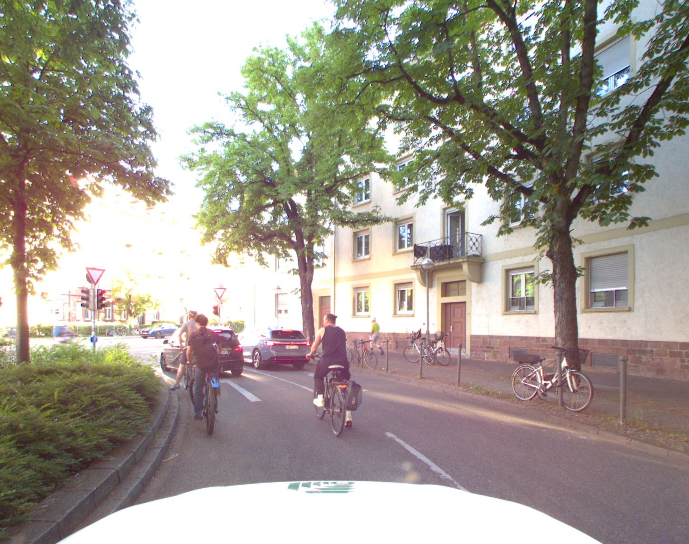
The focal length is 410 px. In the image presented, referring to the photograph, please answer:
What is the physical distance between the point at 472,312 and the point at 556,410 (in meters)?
9.79

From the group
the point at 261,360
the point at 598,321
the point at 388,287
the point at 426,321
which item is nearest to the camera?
the point at 598,321

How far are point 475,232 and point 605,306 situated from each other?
19.0 feet

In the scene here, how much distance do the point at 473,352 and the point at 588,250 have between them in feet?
18.2

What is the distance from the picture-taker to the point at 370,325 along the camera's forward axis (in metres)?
21.8

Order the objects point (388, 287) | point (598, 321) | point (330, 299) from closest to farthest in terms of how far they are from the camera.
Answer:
point (598, 321)
point (388, 287)
point (330, 299)

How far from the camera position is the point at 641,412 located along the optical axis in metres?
6.93

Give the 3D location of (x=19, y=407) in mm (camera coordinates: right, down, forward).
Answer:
(-3492, 1423, 4031)

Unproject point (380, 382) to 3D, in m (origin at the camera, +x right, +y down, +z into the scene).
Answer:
(0.96, 3.01, 11.06)

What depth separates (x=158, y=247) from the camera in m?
57.6

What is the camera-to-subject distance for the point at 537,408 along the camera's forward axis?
7.40 meters

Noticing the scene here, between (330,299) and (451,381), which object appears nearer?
(451,381)

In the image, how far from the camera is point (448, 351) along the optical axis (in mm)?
14610

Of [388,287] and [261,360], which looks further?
[388,287]

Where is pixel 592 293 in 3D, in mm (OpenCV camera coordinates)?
(7391, 686, 12907)

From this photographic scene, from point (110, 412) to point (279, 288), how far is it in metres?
19.3

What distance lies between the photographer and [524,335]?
48.1 feet

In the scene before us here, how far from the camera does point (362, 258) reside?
75.3 feet

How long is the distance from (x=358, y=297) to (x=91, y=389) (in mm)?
18849

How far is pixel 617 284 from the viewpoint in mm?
12256

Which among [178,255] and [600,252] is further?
[178,255]

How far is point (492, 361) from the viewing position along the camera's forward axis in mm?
15123

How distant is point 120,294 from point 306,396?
154 feet
